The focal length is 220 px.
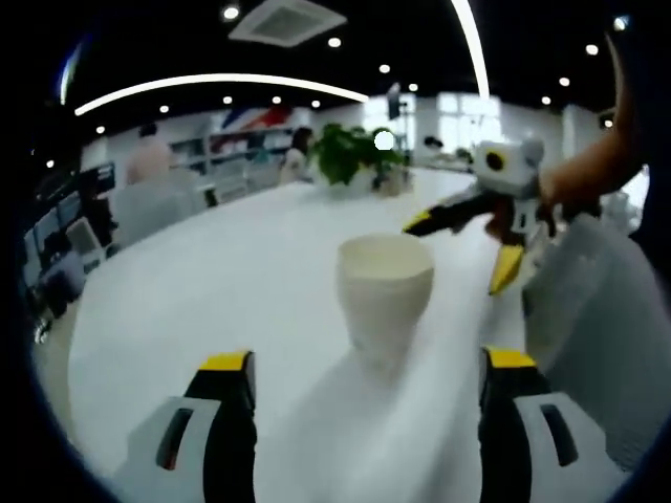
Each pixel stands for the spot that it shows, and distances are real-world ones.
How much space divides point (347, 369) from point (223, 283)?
0.886 ft

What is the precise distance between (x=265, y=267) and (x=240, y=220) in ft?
1.309

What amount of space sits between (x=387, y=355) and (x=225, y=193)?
293.6 centimetres

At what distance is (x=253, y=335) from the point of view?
235mm

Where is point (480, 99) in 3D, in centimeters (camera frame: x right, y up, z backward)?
(290.1, 374.3, -368.0)

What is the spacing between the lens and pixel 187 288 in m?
0.318

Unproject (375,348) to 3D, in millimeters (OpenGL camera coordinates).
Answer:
(15, -75, -174)

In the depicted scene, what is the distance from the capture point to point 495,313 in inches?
9.71

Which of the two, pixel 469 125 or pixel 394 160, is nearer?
pixel 394 160

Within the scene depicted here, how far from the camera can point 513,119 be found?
3.476 metres

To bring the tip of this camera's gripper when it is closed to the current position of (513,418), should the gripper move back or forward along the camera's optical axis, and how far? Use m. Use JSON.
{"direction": "back", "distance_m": 0.077}

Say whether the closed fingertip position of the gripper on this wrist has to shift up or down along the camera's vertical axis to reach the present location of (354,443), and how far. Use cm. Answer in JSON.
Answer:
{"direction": "down", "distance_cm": 9.4}

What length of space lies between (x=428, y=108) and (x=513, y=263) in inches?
230.95

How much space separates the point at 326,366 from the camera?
20.1 centimetres

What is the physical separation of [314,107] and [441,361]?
24.035 feet

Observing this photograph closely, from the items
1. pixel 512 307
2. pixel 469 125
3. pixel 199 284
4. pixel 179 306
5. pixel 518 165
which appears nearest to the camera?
pixel 518 165

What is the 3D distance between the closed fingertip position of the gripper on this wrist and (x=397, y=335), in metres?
0.054

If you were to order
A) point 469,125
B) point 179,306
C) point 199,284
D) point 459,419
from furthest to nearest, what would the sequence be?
1. point 469,125
2. point 199,284
3. point 179,306
4. point 459,419

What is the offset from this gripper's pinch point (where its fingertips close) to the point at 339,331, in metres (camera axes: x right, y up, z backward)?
(-0.019, -0.034, -0.119)

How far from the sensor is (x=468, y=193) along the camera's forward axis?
251 millimetres

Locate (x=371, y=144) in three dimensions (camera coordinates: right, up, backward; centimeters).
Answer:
(4.9, 40.6, -72.8)

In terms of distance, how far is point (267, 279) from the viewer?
0.346m

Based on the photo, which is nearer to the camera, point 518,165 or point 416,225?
point 518,165

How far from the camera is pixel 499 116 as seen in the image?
3.638m

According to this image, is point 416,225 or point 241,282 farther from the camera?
point 241,282

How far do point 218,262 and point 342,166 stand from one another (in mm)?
550

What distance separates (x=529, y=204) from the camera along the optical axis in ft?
0.631
